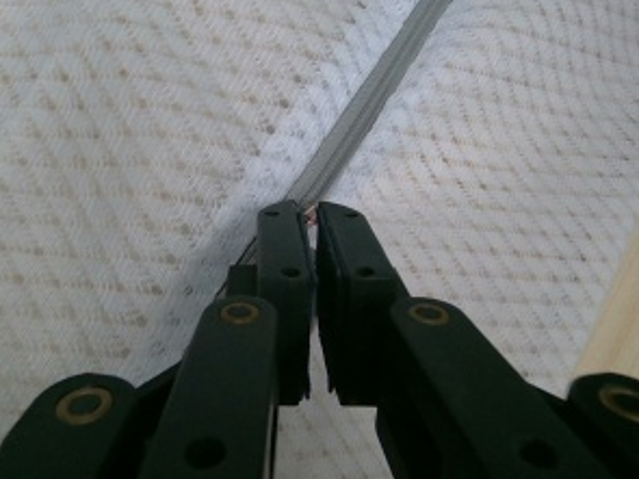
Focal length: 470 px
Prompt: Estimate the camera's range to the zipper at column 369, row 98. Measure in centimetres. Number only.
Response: 12.8

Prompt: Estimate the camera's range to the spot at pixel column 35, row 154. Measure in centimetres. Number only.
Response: 10.4

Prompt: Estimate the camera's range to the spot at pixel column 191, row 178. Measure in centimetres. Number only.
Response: 11.4

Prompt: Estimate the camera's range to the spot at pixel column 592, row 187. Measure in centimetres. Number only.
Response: 15.2

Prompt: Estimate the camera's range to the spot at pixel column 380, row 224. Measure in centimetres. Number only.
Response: 12.2

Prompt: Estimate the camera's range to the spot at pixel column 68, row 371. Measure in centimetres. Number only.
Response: 10.2

